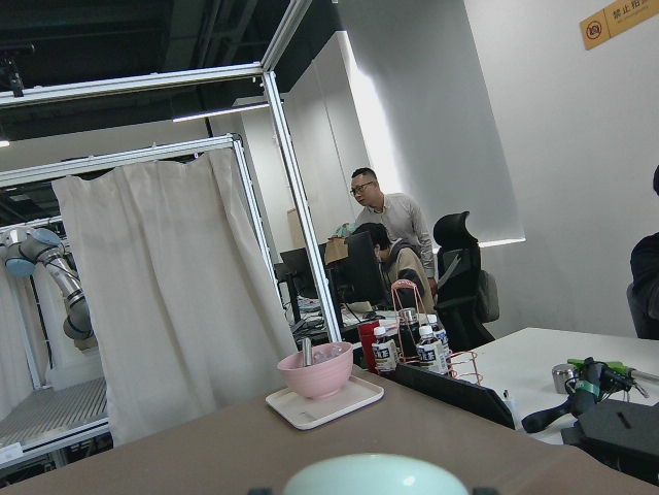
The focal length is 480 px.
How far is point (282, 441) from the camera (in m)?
0.973
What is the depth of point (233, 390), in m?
1.858
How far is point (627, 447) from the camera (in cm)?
61.1
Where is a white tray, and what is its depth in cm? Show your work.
Pixel: (305, 413)
Edges: (277, 412), (383, 393)
Span in the image = sqrt((383 - 277)^2 + (412 - 393)^2) = 108 px
Actual span ≈ 26.4 cm
Depth = focal length * actual span / span in the image = 480 * 26.4 / 108 = 117.3 cm
